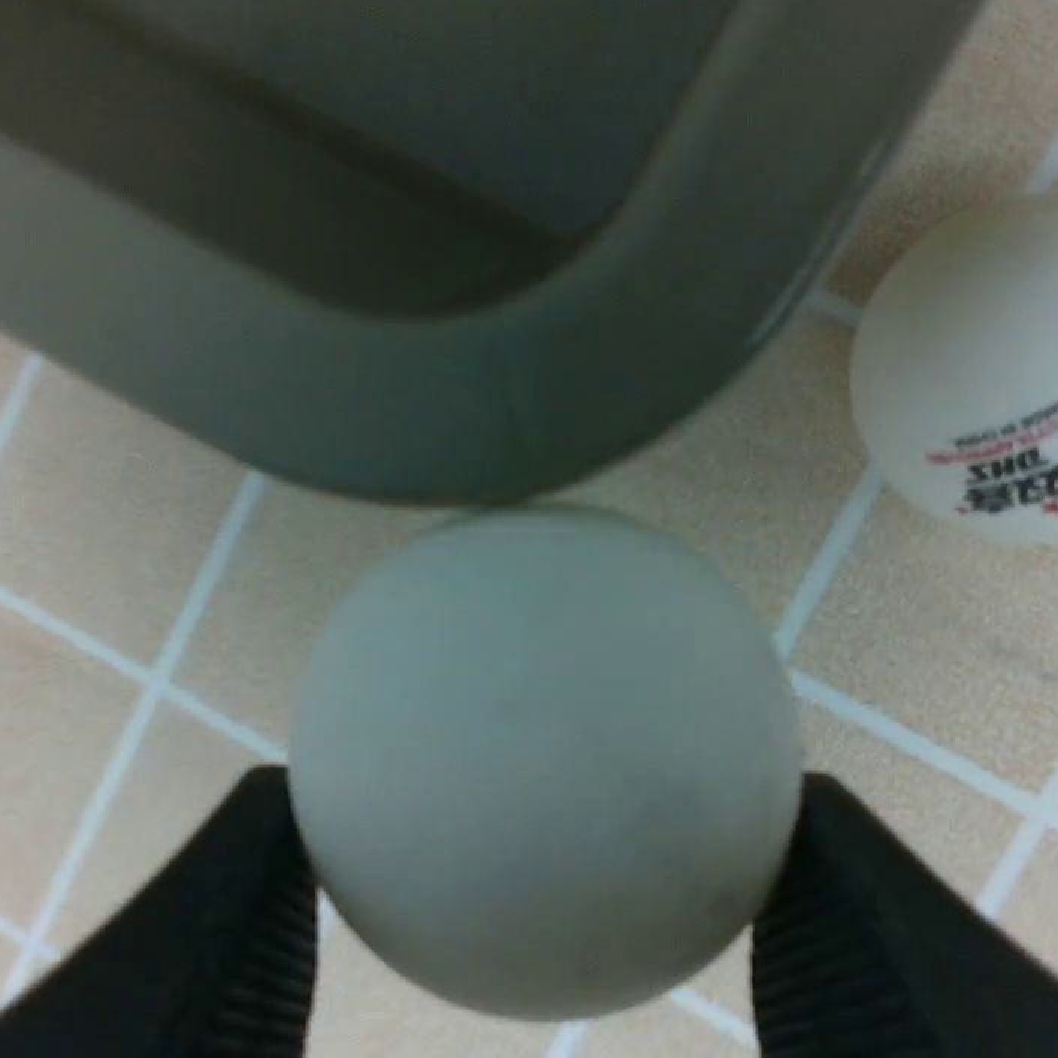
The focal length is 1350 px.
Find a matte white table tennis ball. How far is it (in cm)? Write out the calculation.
Location: (546, 753)
Edge pixels: (290, 764), (800, 764)
Apparent span = 800 - 290 = 510 px
Physical span ~ 3.9 cm
Distance from the camera = focal length * physical span / apparent span = 1350 * 3.9 / 510 = 10.3 cm
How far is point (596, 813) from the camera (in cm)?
9.5
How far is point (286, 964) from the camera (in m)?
0.10
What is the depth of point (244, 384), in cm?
10.4
